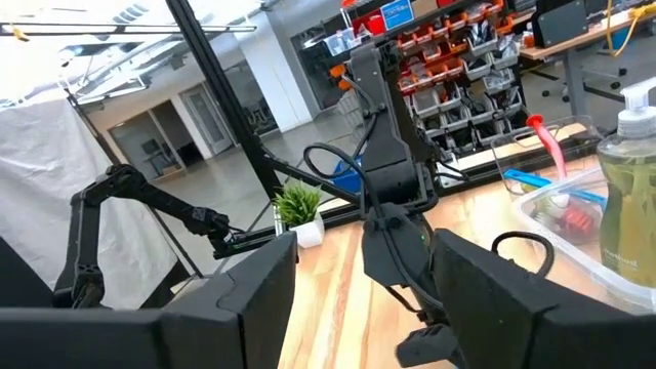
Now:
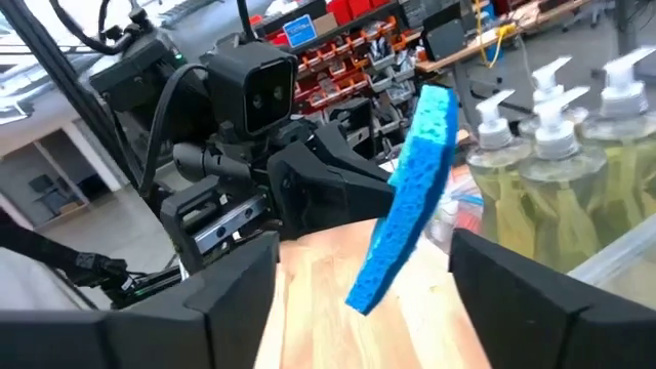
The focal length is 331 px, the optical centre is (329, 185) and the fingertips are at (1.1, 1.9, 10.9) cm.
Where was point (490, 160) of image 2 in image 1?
[628, 150]
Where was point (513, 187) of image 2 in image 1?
[649, 181]
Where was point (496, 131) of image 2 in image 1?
[642, 119]
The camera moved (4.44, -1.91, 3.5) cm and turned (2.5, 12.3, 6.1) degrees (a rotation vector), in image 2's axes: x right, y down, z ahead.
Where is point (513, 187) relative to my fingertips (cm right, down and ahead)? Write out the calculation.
In image 1: (649, 181)
Lens distortion: small, but the parallax is too slight for a reliable depth
Depth ≈ 31.4 cm
Right of the camera ≈ 17.6 cm
Down from the camera ≈ 0.1 cm
Offset = (right, down, depth) − fingertips = (17.6, 0.1, 31.4) − (1.1, 1.9, 10.9) = (16.5, -1.8, 20.5) cm
If I closed now, would that point be between the fingertips? no
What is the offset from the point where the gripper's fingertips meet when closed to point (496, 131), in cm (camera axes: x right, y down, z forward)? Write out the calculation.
In image 1: (642, 119)
Lens distortion: small
Corrected for the turn = (642, 119) rotated by (-2.5, -12.3, -6.1) degrees = (521, 118)
Disparity in x = 521 − 496 = 25 px
Pixels from centre = 521 − 329 = 192 px
Depth = (focal length × move right − pixels from centre × move ahead) ÷ disparity = (331 × 4.44 − 192 × 3.5) ÷ 25 = (1469.64 − 672) ÷ 25 = 797.64 ÷ 25 = 31.9 cm
Right of the camera = (x − centre x) × depth ÷ focal length = (496 − 329) × 31.9 ÷ 331 = 16.1 cm
Down from the camera = (y − centre y) × depth ÷ focal length = (131 − 185) × 31.9 ÷ 331 = -5.2 cm
Offset = (right, down, depth) − fingertips = (16.1, -5.2, 31.9) − (1.1, 1.9, 10.9) = (15.0, -7.1, 21.0) cm
If I closed now, would that point be between the fingertips? no
